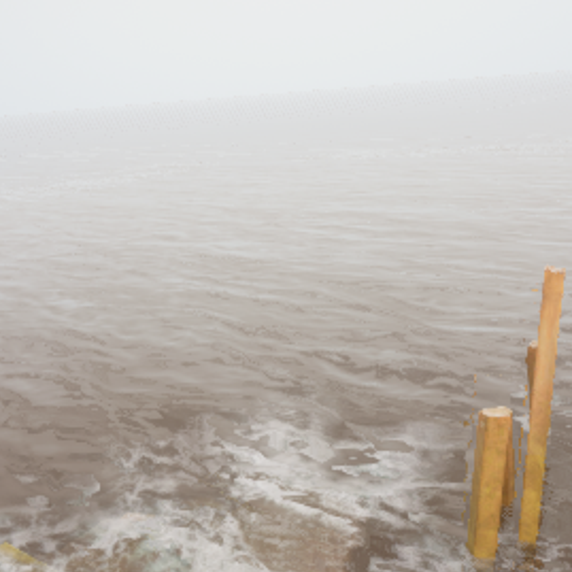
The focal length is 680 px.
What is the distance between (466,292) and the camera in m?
31.6

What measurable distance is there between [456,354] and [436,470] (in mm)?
7819

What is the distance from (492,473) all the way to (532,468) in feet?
3.10

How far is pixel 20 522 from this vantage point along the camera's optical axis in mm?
15386

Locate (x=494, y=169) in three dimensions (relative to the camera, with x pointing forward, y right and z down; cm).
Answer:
(7066, 1990, -1159)

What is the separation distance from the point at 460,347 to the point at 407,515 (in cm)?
1074

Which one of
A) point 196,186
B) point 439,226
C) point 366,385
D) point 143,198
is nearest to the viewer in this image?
point 366,385

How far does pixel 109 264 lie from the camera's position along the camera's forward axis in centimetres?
3946

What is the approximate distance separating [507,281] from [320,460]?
18.1m

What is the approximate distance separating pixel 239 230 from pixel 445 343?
24197 millimetres

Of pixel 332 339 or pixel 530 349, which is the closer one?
pixel 530 349

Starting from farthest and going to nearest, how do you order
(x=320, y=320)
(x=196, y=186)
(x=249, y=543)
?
(x=196, y=186)
(x=320, y=320)
(x=249, y=543)

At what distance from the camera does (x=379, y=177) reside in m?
69.7

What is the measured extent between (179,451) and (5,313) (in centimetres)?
1658

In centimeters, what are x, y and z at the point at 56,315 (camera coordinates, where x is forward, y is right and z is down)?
(3033, -1072, 140)

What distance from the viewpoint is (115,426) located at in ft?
65.3

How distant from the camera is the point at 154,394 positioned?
22.0 meters

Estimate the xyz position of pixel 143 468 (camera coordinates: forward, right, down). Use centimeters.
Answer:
(1763, -381, 480)

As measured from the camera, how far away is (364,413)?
67.4 feet

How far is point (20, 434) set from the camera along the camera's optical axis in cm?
1943

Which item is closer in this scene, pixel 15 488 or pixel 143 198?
pixel 15 488

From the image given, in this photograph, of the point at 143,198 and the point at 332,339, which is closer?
the point at 332,339

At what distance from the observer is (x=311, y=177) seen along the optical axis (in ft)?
239
